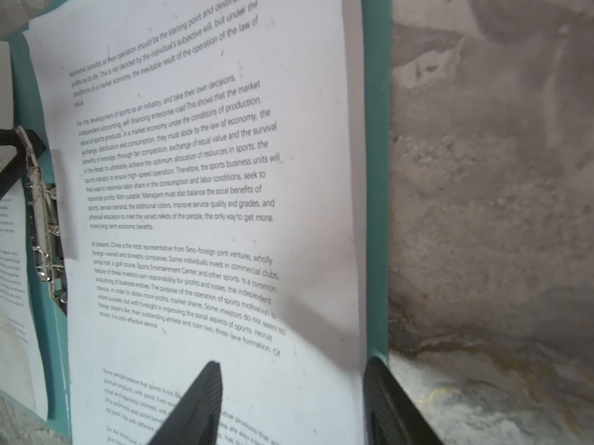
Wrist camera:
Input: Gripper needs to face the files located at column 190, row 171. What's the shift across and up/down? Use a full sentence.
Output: The horizontal and vertical correction to target the files located at column 190, row 171 is 4.5 centimetres left and 4.8 centimetres up.
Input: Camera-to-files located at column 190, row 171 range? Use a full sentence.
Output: In camera coordinates, the files located at column 190, row 171 have a depth of 13.3 centimetres.
